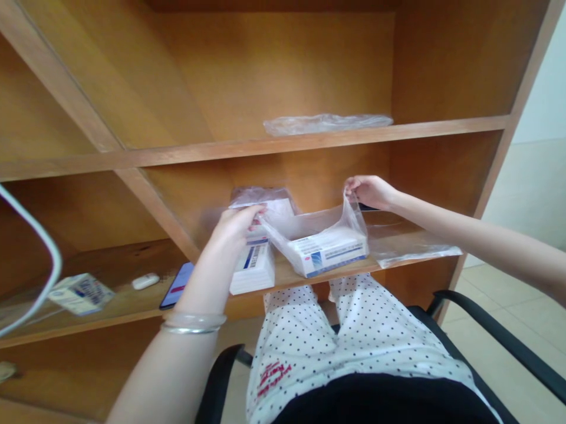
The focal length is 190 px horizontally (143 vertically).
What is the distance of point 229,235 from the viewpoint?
0.898 ft

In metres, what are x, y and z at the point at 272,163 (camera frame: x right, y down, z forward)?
(-0.028, -0.194, 0.611)

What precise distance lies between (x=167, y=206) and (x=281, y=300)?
0.404 m

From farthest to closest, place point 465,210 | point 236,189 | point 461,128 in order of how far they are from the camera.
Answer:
point 236,189 > point 465,210 > point 461,128

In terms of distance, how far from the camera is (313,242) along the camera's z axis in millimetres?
393

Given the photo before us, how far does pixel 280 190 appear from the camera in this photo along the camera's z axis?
0.592 m

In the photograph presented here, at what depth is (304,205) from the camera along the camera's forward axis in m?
0.676

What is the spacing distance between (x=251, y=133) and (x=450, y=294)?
28.55 inches

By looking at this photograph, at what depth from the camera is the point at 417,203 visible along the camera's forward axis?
0.844 ft

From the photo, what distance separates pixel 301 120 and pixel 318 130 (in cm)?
3.5

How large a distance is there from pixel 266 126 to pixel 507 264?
44.7 cm

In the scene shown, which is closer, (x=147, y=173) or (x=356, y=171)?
(x=147, y=173)

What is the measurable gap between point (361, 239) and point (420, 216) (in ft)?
0.462

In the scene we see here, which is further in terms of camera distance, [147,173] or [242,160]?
[242,160]

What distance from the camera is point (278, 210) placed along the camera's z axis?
522 mm

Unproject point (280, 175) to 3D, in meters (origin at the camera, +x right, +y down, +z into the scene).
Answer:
(-0.005, -0.152, 0.629)

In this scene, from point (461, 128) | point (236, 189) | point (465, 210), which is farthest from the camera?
point (236, 189)

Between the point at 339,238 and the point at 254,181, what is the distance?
381 millimetres

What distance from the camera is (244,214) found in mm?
303

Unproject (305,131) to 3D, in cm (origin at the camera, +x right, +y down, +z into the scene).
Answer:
(4.0, -18.8, 34.1)

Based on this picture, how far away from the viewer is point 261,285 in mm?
375

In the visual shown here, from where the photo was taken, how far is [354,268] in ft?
1.251
